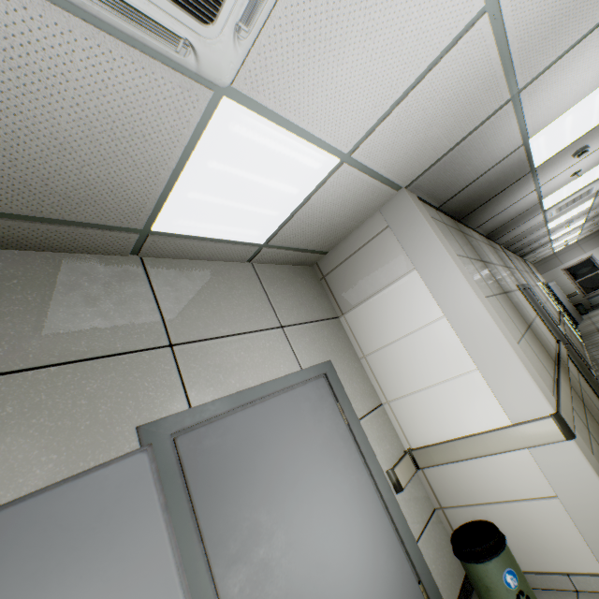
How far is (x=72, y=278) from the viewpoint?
5.68 feet

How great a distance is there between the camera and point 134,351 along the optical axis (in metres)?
1.75

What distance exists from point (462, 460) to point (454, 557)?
0.87 meters

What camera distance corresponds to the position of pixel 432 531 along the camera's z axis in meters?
2.60

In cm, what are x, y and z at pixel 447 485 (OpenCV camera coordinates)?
(133, 166, 268)

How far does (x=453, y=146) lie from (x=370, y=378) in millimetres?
2279

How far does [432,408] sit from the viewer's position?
2736 mm

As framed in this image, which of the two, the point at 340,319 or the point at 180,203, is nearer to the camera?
the point at 180,203

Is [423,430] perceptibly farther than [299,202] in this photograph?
Yes

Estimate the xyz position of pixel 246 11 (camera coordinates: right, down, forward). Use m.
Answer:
(-0.19, -1.02, 1.06)

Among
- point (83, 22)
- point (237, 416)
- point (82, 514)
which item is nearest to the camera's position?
point (83, 22)

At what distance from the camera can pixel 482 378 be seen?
2.46m

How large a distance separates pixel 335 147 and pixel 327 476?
2265 millimetres

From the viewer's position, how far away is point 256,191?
2.00m

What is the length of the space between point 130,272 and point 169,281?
26 cm

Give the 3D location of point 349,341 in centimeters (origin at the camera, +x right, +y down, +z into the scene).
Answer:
(54, 45, 326)

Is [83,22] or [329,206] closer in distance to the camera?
[83,22]

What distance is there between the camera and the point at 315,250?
10.5 feet

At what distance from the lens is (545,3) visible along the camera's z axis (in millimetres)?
1623

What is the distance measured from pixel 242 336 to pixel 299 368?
573 mm

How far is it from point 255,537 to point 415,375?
1877 millimetres

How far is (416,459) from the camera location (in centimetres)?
280

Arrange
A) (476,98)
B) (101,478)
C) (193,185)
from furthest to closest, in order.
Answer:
(476,98) → (193,185) → (101,478)
